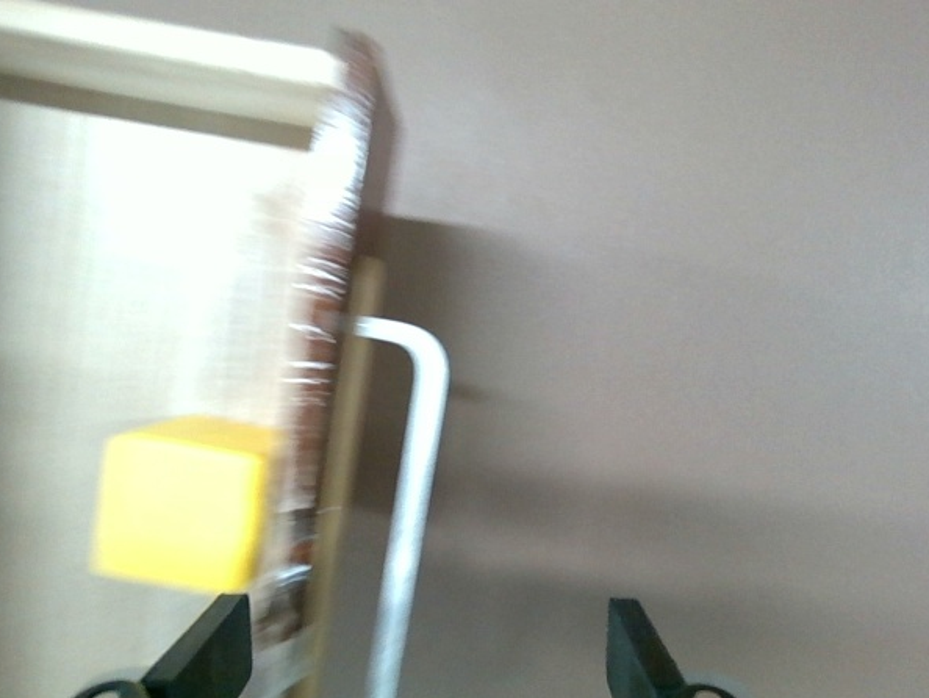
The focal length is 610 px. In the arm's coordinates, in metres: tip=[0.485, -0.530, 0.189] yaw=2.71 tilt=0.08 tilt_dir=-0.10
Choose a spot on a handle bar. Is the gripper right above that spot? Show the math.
Handle bar: pixel (410, 515)
Spot straight below the gripper: (476, 448)
Error right in the image ≈ -0.018 m
Error up in the image ≈ 0.001 m
Image right, in the arm's axes = (cos(yaw), sin(yaw)) = (cos(2.71), sin(2.71)) = (-0.908, 0.418)
Image up, in the arm's axes = (-sin(yaw), cos(yaw)) = (-0.418, -0.908)
Move = error right × image right + error up × image up = -0.018 × (-0.908, 0.418) + 0.001 × (-0.418, -0.908) = (0.016, -0.008) m
Goal = tip + move = (0.485, -0.530) + (0.016, -0.008) = (0.501, -0.538) m
Length of the move = √(0.016² + (-0.008)²) = 0.018 m
Lined up (within 0.02 m)? 0.018 < 0.02, so yes
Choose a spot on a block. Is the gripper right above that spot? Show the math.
Block: pixel (180, 500)
Spot straight below the gripper: (476, 448)
Error right in the image ≈ -0.090 m
Error up in the image ≈ 0.019 m (measured parallel to the ground, though from here the point appears below the landing spot)
Image right, in the arm's axes = (cos(yaw), sin(yaw)) = (cos(2.71), sin(2.71)) = (-0.908, 0.418)
Image up, in the arm's axes = (-sin(yaw), cos(yaw)) = (-0.418, -0.908)
Move = error right × image right + error up × image up = -0.090 × (-0.908, 0.418) + 0.019 × (-0.418, -0.908) = (0.074, -0.055) m
Goal = tip + move = (0.485, -0.530) + (0.074, -0.055) = (0.559, -0.585) m
Length of the move = √(0.074² + (-0.055)²) = 0.092 m
Lined up (within 0.02 m)? 0.092 ≥ 0.02, so no
